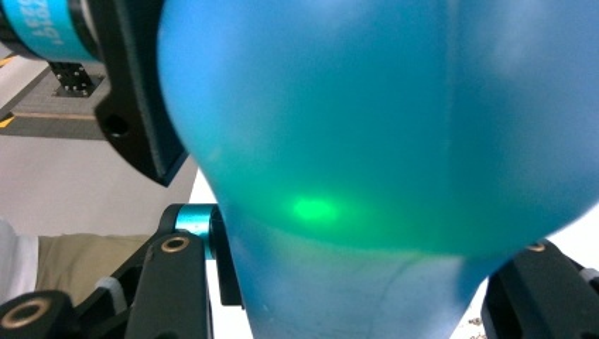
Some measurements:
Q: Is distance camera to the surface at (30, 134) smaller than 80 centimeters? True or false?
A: false
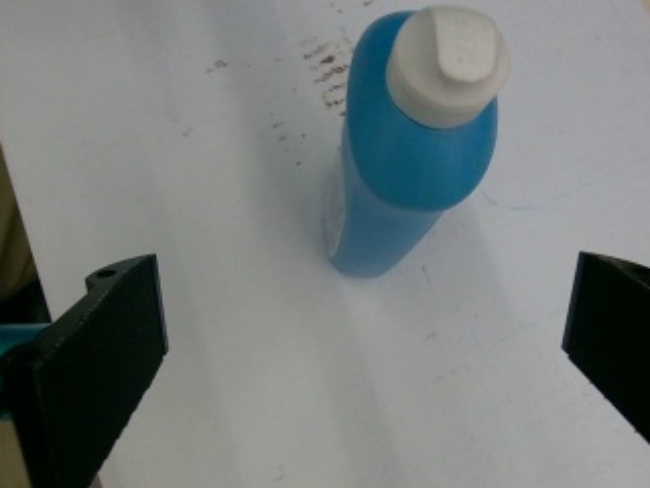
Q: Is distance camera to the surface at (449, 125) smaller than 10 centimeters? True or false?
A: false
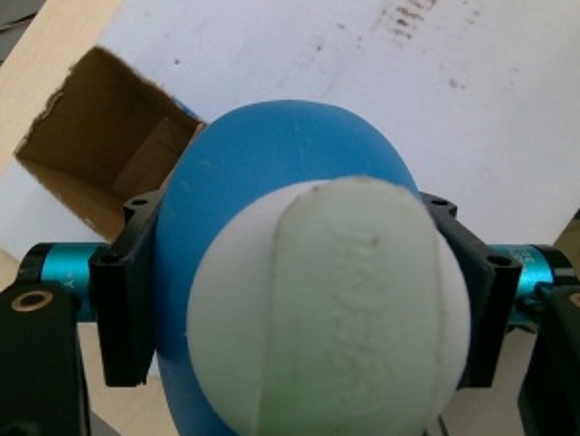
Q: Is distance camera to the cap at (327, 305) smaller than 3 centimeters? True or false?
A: false
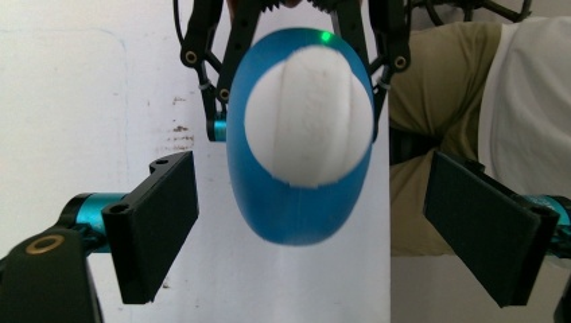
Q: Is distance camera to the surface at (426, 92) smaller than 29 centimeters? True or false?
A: false
